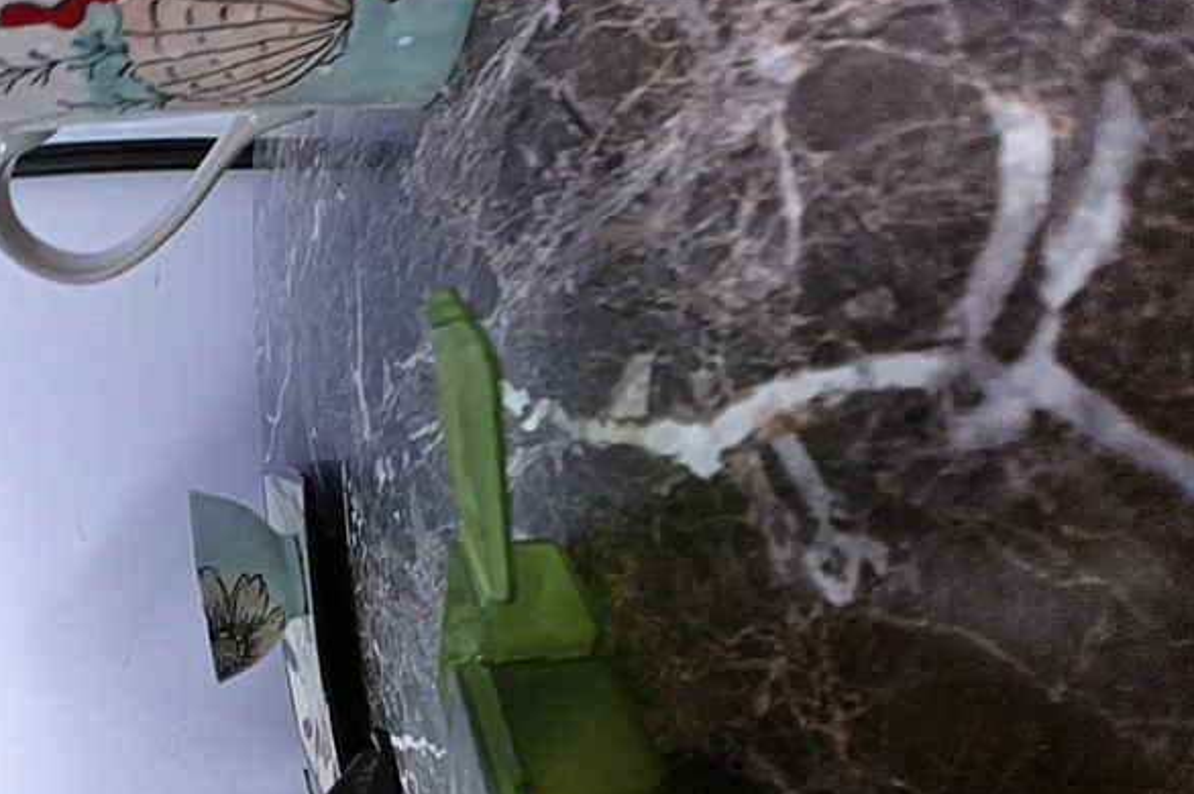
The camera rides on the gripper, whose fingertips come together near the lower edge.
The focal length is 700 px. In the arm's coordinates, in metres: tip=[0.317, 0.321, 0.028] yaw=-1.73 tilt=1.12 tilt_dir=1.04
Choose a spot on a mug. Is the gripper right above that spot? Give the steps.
Mug: at (27, 39)
Spot straight below the gripper: (529, 783)
Error right in the image: about -0.068 m
Error up in the image: about 0.131 m
Image right, in the arm's axes = (cos(yaw), sin(yaw)) = (cos(-1.73), sin(-1.73)) = (-0.159, -0.987)
Image up, in the arm's axes = (-sin(yaw), cos(yaw)) = (0.987, -0.159)
Move = error right * image right + error up * image up = -0.068 * (-0.159, -0.987) + 0.131 * (0.987, -0.159) = (0.140, 0.046) m
Target = tip + move = (0.317, 0.321) + (0.140, 0.046) = (0.457, 0.367) m
Length of the move = sqrt(0.140^2 + 0.046^2) = 0.147 m
Lined up (within 0.02 m)? 0.147 >= 0.02, so no
